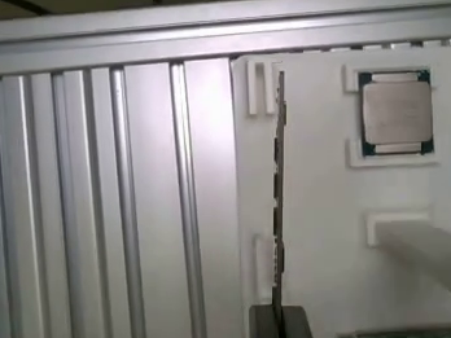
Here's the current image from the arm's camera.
For the square processor chip to end up at the white holder at pixel [325, 189], does it shift right or left? Answer in JSON. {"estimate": "left"}
If the gripper fingers can only open to 80 mm, is the square processor chip narrow enough to fit between them? Answer in JSON. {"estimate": true}
Measured from the white holder at pixel [325, 189], is the square processor chip up or down in the camera frame? Answer in JSON. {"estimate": "up"}
